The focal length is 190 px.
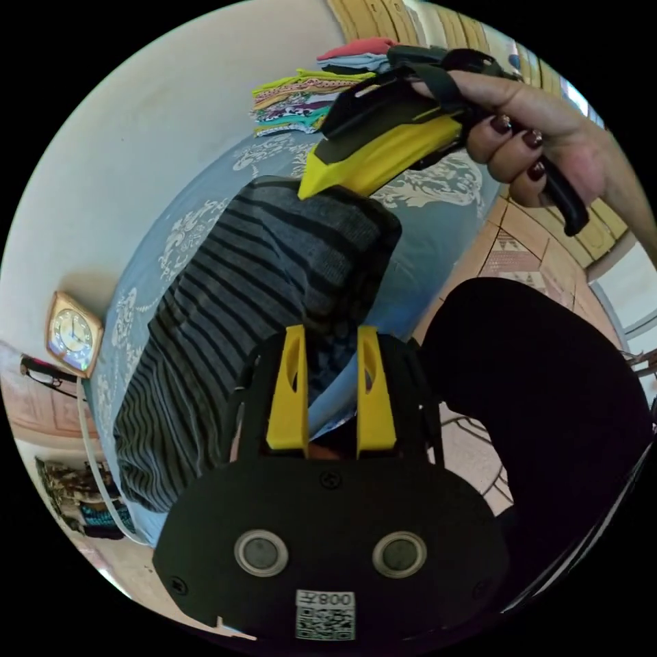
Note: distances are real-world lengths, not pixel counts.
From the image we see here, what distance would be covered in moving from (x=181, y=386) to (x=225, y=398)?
0.077 meters

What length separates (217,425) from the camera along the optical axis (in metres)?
0.175

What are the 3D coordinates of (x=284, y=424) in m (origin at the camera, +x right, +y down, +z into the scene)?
(-0.018, 0.034, 0.068)

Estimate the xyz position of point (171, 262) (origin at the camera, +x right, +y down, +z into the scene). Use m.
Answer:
(-0.387, -0.175, 0.346)

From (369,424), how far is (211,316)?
0.732 ft

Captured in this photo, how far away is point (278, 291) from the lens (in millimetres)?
190

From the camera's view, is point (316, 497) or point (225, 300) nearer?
point (316, 497)

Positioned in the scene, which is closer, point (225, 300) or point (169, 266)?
point (225, 300)

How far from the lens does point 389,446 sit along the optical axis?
61 millimetres

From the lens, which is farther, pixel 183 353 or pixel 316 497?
pixel 183 353

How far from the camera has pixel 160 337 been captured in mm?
221

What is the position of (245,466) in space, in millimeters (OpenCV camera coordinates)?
(-27, 41, 48)

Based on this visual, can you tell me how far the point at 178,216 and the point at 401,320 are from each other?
68.6 cm

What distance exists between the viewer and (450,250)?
0.202 meters

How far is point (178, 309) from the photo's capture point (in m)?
0.229

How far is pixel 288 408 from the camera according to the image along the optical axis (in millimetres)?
73

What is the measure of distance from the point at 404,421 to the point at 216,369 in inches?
8.12

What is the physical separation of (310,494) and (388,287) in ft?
0.622

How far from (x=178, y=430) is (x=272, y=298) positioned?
224 mm

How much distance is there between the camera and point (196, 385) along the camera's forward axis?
0.196m

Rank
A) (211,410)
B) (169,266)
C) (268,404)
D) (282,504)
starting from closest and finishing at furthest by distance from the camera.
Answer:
(282,504) < (268,404) < (211,410) < (169,266)

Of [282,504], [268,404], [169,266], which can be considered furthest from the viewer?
[169,266]

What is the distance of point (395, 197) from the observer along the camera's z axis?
9.06 inches
